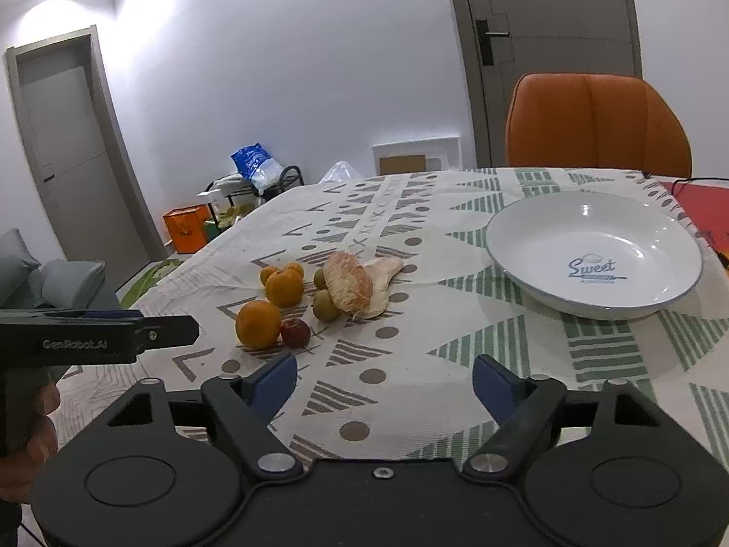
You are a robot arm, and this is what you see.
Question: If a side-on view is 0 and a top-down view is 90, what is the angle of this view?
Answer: 31 deg

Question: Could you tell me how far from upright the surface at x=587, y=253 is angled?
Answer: 88 deg

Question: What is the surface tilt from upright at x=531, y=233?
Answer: 54 deg

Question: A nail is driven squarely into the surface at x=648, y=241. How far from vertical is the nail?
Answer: 37 deg

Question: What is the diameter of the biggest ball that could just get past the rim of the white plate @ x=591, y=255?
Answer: 193 mm

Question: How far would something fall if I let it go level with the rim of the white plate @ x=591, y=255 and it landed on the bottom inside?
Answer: 33 mm

